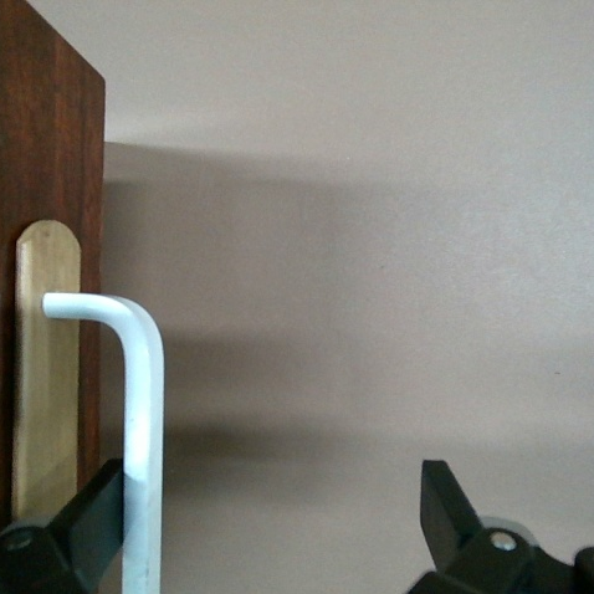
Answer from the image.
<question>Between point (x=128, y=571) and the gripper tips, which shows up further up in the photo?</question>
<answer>the gripper tips</answer>
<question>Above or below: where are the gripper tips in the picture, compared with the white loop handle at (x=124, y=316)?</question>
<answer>below</answer>
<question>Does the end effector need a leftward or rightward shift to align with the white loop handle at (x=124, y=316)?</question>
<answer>left</answer>
